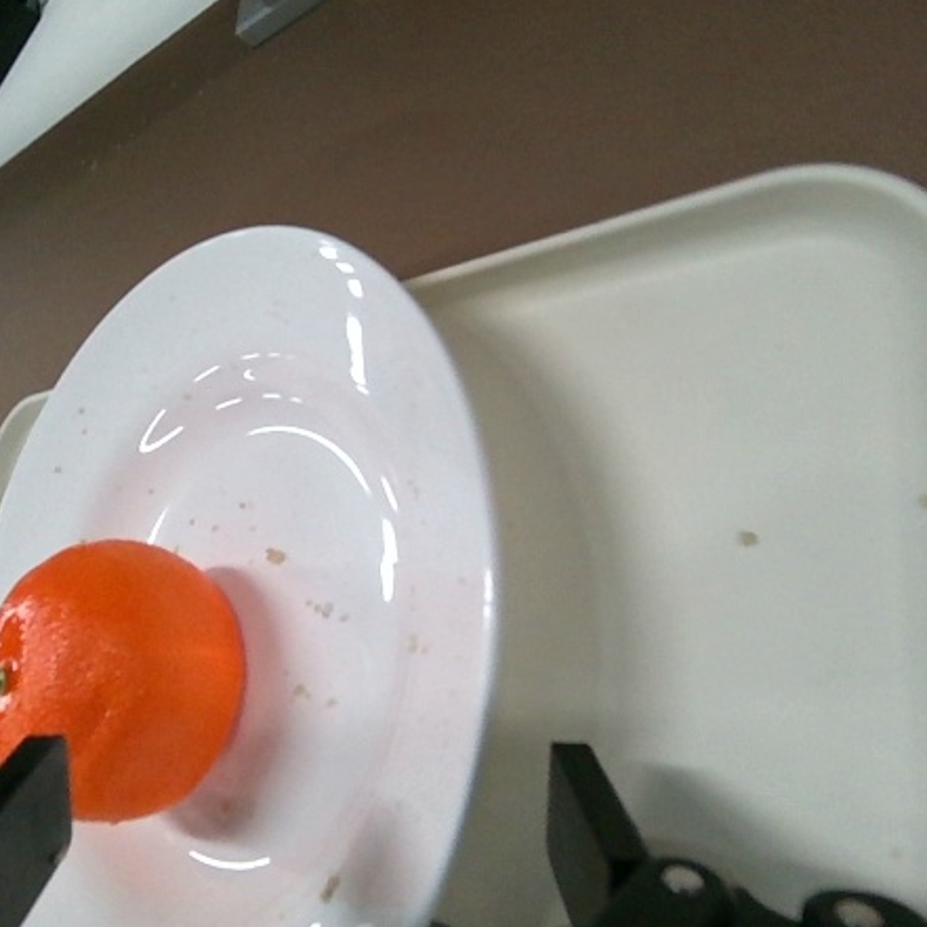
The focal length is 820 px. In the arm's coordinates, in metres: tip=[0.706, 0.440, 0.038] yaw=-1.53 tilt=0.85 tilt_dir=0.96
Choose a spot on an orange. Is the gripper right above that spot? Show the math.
Orange: at (112, 680)
Spot straight below the gripper: (385, 759)
Gap right in the image ~ -0.056 m
Gap up in the image ~ 0.019 m
Image right, in the arm's axes = (cos(yaw), sin(yaw)) = (cos(-1.53), sin(-1.53)) = (0.041, -0.999)
Image up, in the arm's axes = (-sin(yaw), cos(yaw)) = (0.999, 0.041)
Move = gap right * image right + gap up * image up = -0.056 * (0.041, -0.999) + 0.019 * (0.999, 0.041) = (0.017, 0.057) m
Target = tip + move = (0.706, 0.440) + (0.017, 0.057) = (0.723, 0.497) m
Distance to move = sqrt(0.017**2 + 0.057**2) = 0.059 m
Lined up (within 0.02 m)? 0.059 >= 0.02, so no
